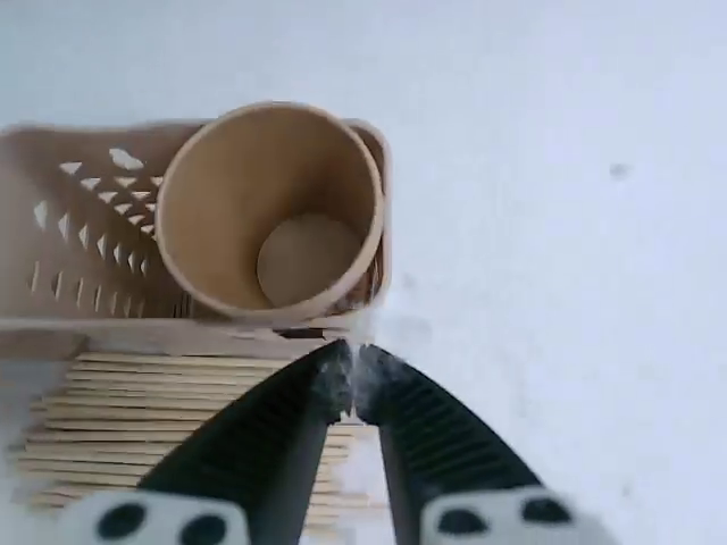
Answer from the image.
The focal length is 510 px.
From the lens, the point at (499, 472) is about 87 millimetres away.
Of the point at (518, 116) and the point at (63, 492), the more distant from the viewpoint is the point at (518, 116).
The point at (466, 137) sits 351 millimetres from the camera.
Measured from the camera, the point at (577, 367) is 320 millimetres away.
